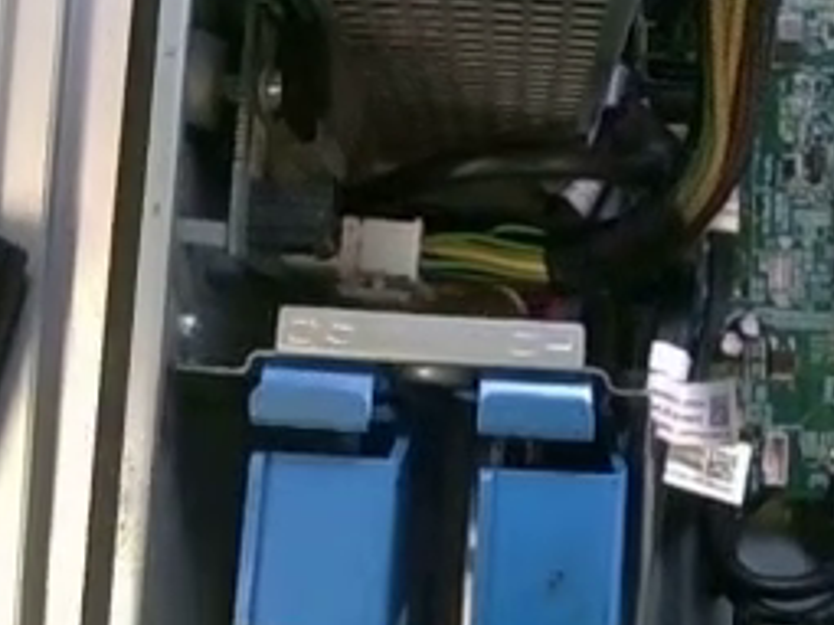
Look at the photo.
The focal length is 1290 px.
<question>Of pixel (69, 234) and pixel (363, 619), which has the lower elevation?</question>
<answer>pixel (69, 234)</answer>
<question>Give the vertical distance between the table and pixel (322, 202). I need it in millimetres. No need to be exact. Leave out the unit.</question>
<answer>139</answer>
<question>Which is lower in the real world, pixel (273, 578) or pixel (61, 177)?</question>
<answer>pixel (61, 177)</answer>
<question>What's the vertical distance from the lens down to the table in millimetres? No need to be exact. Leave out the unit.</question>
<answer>340</answer>
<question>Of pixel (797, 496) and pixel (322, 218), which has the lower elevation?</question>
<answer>pixel (797, 496)</answer>
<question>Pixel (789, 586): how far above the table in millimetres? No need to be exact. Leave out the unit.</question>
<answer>27</answer>
